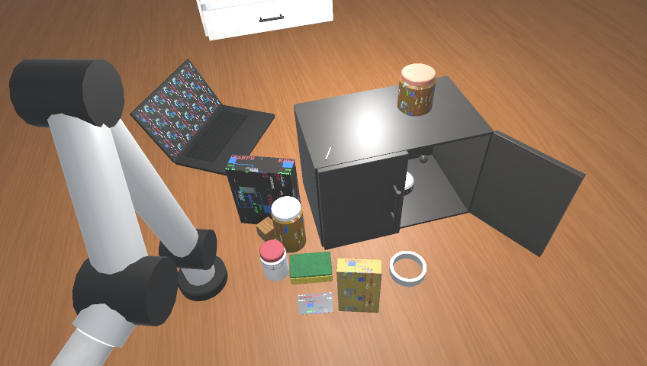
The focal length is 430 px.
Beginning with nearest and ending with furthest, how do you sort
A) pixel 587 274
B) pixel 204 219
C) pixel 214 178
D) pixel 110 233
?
1. pixel 110 233
2. pixel 587 274
3. pixel 204 219
4. pixel 214 178

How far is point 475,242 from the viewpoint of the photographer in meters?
1.17

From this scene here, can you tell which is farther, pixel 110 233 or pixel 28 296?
pixel 28 296

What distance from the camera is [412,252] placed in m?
1.13

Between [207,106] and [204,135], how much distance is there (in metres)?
0.13

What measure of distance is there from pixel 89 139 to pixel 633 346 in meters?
1.15

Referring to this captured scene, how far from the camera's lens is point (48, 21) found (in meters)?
2.27

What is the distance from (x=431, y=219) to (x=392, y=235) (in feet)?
0.41

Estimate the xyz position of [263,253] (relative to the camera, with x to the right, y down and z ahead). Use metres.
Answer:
(-0.146, 0.172, 1.055)

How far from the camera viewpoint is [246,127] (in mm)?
1544

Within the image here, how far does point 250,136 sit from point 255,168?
440 millimetres

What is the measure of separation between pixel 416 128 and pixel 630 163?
78.8cm

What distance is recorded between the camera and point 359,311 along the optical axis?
3.416 ft

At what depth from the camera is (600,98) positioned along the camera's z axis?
1574mm

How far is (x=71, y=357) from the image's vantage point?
1.800 ft

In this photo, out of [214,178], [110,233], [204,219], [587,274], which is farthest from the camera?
[214,178]

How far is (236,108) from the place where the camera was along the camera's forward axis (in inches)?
64.07

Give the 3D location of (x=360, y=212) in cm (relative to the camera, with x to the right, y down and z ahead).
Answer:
(9.4, 7.4, 109.3)

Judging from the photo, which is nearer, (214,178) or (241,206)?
(241,206)

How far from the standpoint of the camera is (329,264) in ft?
3.61

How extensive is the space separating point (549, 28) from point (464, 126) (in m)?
1.27

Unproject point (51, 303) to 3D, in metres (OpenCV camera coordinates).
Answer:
(-0.696, 0.307, 1.105)

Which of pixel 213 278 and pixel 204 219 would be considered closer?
pixel 213 278
